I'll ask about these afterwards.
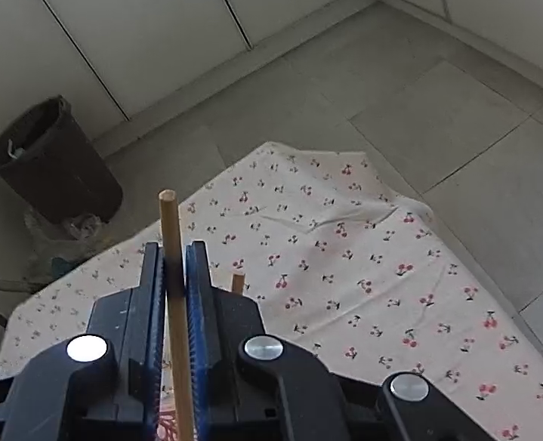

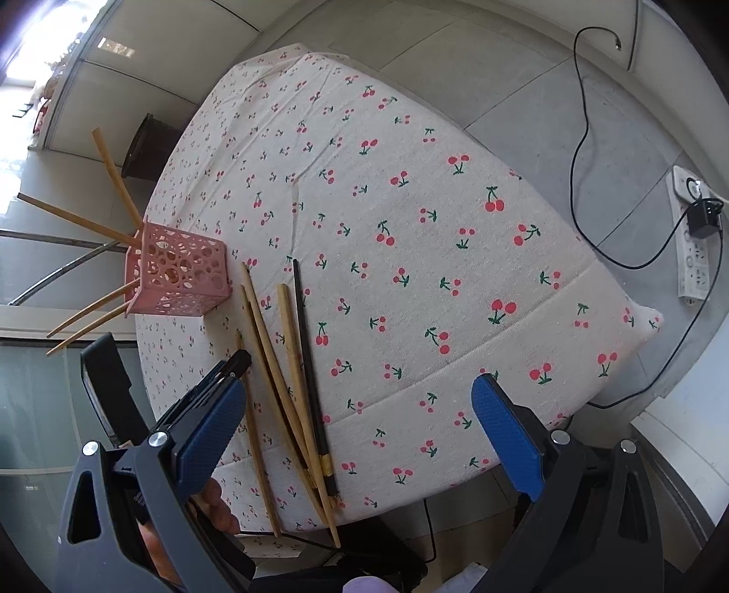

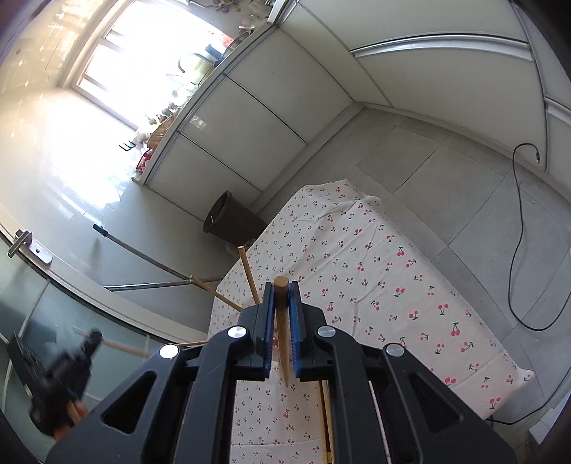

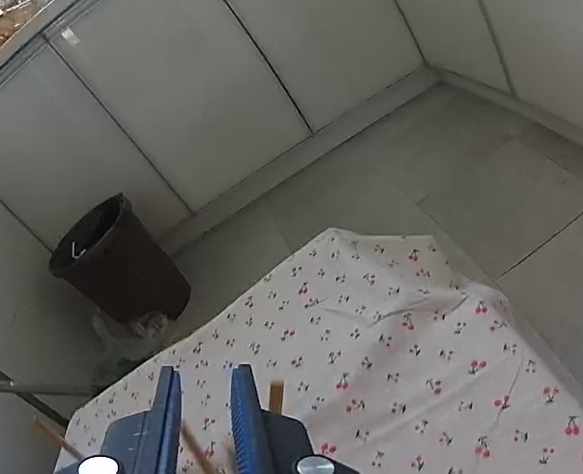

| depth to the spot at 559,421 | 29 cm |
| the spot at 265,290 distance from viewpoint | 58 cm |
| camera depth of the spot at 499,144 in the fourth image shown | 98 cm |
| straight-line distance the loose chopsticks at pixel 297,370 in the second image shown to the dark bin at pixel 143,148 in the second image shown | 99 cm |
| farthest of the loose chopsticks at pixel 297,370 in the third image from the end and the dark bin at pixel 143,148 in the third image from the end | the dark bin |
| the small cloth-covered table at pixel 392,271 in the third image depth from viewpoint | 31 cm |
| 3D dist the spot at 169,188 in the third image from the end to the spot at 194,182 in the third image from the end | 12 cm |
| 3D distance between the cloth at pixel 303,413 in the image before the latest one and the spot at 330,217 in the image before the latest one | 40 cm |
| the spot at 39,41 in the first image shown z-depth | 102 cm |
